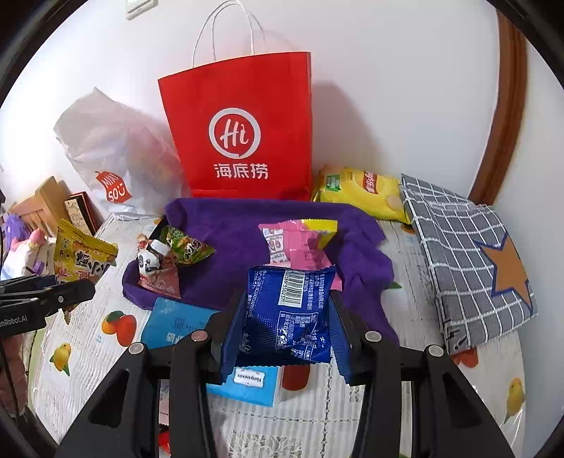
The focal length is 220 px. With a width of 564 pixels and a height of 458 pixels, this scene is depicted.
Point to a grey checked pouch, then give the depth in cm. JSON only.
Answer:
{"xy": [469, 254], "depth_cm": 28.1}

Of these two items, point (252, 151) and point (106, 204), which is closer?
point (252, 151)

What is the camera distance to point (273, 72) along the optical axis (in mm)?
213

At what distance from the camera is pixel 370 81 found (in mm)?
302

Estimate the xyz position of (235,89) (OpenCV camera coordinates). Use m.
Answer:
(-0.069, -0.203, 0.237)

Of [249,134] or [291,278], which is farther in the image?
[249,134]

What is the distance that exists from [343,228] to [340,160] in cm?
18.7

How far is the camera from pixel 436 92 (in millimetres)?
281

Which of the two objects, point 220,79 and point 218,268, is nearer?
point 220,79

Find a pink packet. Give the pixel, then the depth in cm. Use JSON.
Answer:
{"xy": [296, 243], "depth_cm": 26.0}

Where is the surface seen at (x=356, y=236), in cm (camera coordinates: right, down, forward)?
(9.7, -0.5, 29.3)

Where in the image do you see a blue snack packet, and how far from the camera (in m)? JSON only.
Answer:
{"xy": [287, 314], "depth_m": 0.102}

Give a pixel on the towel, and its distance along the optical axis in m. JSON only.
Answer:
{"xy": [240, 229], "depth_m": 0.364}

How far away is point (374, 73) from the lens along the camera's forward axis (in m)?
0.288

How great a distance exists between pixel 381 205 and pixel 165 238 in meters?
0.356

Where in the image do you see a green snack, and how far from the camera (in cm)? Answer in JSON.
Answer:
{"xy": [185, 247], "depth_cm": 29.5}

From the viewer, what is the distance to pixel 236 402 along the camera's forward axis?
186 millimetres

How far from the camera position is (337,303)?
3.82 inches

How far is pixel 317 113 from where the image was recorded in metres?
0.364

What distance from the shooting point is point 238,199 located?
0.370 meters

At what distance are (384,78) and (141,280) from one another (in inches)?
21.49

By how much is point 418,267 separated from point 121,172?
0.542 meters
